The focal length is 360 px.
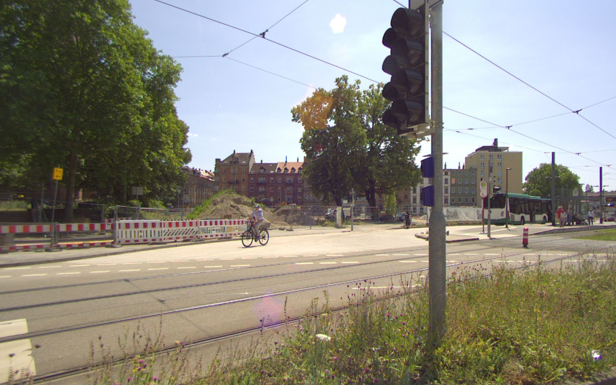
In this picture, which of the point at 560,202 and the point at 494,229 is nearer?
the point at 494,229

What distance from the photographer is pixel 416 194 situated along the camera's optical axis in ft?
11.3

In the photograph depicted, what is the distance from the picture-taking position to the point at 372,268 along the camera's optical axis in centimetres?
909

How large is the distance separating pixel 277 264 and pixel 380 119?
21.1 ft

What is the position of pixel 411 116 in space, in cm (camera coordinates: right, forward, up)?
(96, 338, 68)

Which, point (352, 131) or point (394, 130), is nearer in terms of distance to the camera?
point (394, 130)

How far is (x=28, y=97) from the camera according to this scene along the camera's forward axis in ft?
76.1

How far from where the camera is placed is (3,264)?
9.97m

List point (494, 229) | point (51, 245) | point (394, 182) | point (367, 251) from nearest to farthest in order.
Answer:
point (367, 251) < point (51, 245) < point (494, 229) < point (394, 182)

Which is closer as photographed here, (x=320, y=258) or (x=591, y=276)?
(x=591, y=276)

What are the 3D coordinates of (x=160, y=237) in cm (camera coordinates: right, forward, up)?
(-698, 1690, -204)

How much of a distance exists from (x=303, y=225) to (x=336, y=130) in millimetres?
18940

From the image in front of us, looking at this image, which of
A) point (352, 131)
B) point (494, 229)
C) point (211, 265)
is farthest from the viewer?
point (352, 131)

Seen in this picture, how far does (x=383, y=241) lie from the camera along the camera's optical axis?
1665 cm

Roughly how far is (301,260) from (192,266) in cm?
301

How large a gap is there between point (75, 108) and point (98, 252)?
869 inches

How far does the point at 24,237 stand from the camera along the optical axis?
61.7 feet

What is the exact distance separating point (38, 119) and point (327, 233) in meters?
19.9

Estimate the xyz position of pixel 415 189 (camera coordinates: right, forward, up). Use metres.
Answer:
(1.05, 3.52, 0.02)

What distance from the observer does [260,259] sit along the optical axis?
1067 cm

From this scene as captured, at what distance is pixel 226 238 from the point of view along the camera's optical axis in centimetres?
2025

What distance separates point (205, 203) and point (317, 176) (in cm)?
1626

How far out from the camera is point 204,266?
9.23 m
